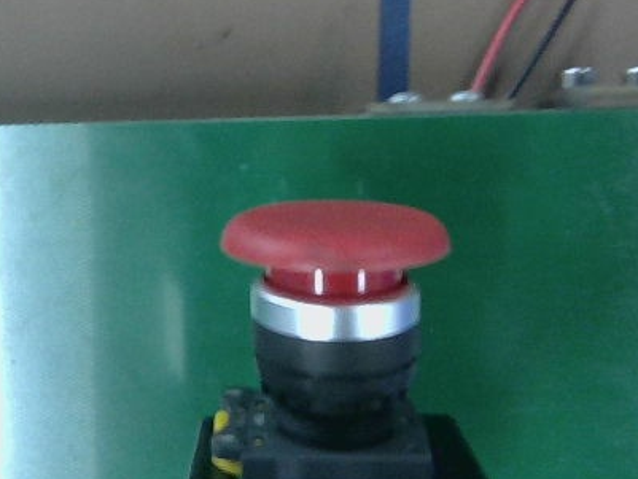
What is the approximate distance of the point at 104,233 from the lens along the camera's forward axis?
0.585 feet

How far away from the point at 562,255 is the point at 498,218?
0.057 feet

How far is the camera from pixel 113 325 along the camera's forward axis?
181mm

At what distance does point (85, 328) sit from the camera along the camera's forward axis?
0.594 feet

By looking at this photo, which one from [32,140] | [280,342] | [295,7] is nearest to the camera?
[280,342]

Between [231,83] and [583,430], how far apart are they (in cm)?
14.7

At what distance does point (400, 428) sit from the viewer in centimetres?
14.1

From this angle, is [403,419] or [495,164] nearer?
[403,419]

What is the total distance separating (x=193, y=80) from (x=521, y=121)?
0.378 feet

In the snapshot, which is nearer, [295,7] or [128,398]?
[128,398]

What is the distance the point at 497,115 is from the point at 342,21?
0.283 ft

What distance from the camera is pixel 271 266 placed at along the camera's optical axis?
0.449 feet

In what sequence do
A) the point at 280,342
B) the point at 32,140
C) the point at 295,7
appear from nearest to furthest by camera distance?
the point at 280,342 < the point at 32,140 < the point at 295,7

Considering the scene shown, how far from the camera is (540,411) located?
0.605 ft

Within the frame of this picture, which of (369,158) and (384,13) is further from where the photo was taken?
(384,13)

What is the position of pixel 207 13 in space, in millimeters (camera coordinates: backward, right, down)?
(-241, -37, -75)

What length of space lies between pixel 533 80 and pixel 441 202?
0.296 feet

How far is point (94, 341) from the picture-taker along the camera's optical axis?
18.2 cm

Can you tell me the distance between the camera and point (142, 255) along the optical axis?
17.9cm

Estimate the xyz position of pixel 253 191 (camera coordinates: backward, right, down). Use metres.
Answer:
(-0.177, -0.016, -0.012)

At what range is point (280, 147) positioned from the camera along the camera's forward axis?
17.6 cm

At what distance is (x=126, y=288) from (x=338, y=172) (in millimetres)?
59

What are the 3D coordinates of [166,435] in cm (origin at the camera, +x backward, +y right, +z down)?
(-18.4, -3.8, 4.8)
